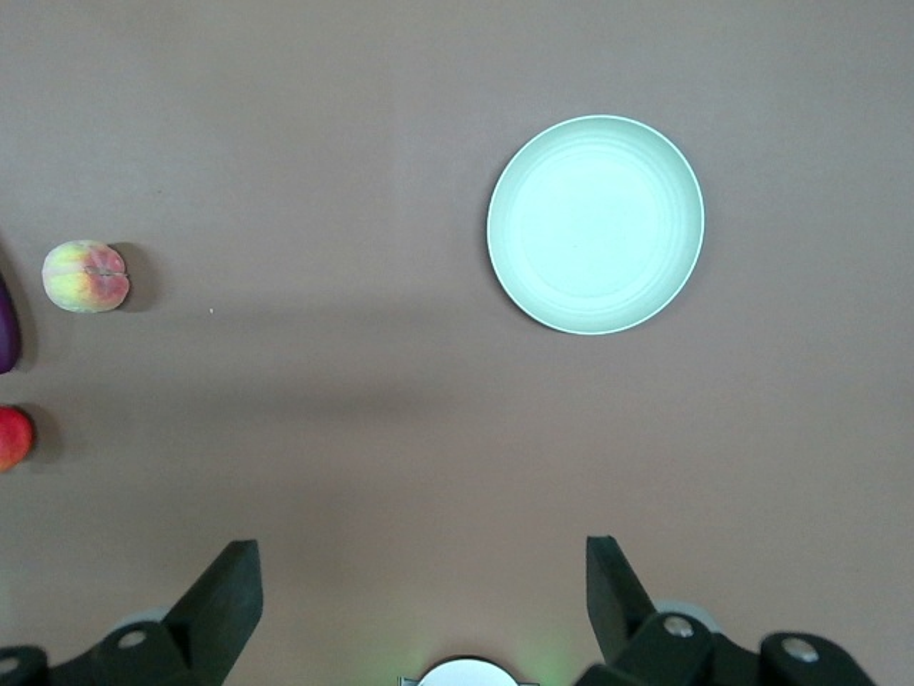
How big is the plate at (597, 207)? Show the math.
Physical span ≈ 22.5 cm
Edges: (595, 116), (595, 333)
Span in the image = 333 - 116 = 217 px
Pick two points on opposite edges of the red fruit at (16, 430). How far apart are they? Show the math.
Physical span ≈ 6.3 cm
Edges: (16, 409), (16, 463)
Span in the image = 463 - 409 = 54 px
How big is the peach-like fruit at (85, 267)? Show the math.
Physical span ≈ 7.5 cm
Edges: (85, 240), (85, 312)
Span in the image = 312 - 240 = 72 px
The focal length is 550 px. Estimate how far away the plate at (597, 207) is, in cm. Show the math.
Distance from the camera = focal length · physical span / span in the image = 550 · 22.5 / 217 = 57.0 cm
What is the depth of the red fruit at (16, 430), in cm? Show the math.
Distance from the camera = focal length · physical span / span in the image = 550 · 6.3 / 54 = 64.2 cm
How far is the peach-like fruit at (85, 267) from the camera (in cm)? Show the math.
Distance from the camera = focal length · physical span / span in the image = 550 · 7.5 / 72 = 57.3 cm
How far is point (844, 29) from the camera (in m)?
0.544
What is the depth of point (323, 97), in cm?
57.9
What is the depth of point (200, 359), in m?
0.646
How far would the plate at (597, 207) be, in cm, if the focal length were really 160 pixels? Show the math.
Distance from the camera = focal length · physical span / span in the image = 160 · 22.5 / 217 = 16.6 cm
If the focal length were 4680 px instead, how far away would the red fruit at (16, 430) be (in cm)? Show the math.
Distance from the camera = focal length · physical span / span in the image = 4680 · 6.3 / 54 = 546.0 cm
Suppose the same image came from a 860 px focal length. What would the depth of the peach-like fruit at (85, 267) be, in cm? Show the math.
Distance from the camera = focal length · physical span / span in the image = 860 · 7.5 / 72 = 89.6 cm
